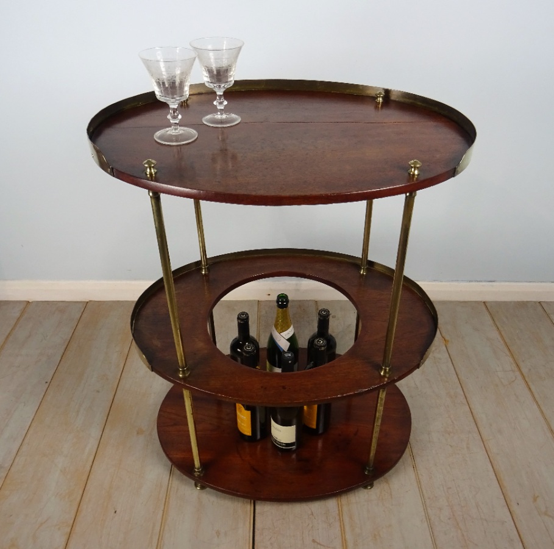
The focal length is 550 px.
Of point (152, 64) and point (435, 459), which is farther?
point (435, 459)

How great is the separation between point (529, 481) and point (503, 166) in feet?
3.24

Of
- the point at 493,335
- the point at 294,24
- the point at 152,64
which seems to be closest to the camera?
the point at 152,64

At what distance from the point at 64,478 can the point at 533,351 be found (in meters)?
1.51

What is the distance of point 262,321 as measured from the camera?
6.57ft

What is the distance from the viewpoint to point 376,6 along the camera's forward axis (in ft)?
5.22

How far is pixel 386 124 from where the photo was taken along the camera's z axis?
1.18 metres

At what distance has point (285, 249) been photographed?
1.58 m

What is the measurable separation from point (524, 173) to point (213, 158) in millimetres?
1273

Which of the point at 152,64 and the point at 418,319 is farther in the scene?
the point at 418,319

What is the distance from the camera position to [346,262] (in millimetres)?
1562

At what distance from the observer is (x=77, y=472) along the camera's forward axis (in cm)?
147

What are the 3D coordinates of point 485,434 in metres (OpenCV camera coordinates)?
(0.59, 0.45, 1.57)

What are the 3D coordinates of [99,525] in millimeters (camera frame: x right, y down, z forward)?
(-433, 610, 1340)

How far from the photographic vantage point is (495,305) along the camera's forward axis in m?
2.09

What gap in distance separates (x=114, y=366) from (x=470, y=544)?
1168 millimetres

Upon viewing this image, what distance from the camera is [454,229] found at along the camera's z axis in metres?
1.97

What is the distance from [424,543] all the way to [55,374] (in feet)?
3.96

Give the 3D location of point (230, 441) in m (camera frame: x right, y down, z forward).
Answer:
(-0.13, 0.45, 1.49)

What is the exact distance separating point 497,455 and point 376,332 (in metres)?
0.54

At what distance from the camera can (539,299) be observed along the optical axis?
83.1 inches

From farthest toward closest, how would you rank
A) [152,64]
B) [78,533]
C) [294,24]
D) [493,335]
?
[493,335] > [294,24] > [78,533] > [152,64]

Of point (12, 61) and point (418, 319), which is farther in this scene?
point (12, 61)
